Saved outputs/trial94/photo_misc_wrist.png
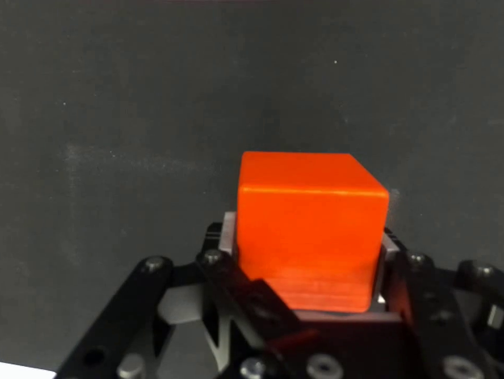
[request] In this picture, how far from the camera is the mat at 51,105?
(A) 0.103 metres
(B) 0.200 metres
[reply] B
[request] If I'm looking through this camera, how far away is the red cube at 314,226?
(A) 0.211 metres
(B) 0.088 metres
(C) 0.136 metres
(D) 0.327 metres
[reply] C
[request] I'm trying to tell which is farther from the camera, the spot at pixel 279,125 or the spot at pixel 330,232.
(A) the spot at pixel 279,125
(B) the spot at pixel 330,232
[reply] A
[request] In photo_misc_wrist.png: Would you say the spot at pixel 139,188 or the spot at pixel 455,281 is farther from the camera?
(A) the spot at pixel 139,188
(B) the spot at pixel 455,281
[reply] A
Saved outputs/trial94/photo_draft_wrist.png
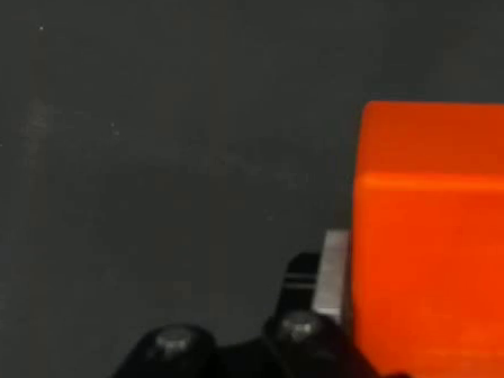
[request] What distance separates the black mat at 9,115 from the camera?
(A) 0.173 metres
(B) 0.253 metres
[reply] B
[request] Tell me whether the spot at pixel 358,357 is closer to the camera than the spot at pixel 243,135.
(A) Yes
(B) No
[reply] A
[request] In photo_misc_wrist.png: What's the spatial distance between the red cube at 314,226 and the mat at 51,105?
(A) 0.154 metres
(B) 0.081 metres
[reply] A
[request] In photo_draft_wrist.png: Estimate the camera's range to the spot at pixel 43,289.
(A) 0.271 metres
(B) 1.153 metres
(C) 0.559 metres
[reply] A
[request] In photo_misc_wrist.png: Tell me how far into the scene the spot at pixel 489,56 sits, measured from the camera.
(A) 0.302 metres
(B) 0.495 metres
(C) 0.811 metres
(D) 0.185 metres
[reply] D
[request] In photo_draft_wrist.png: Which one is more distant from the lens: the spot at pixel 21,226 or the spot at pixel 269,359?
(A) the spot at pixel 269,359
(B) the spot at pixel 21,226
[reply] B
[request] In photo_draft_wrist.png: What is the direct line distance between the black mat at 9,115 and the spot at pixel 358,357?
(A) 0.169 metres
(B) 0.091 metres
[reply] A
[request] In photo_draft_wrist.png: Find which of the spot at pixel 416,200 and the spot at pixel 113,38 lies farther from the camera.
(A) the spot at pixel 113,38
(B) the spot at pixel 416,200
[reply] A
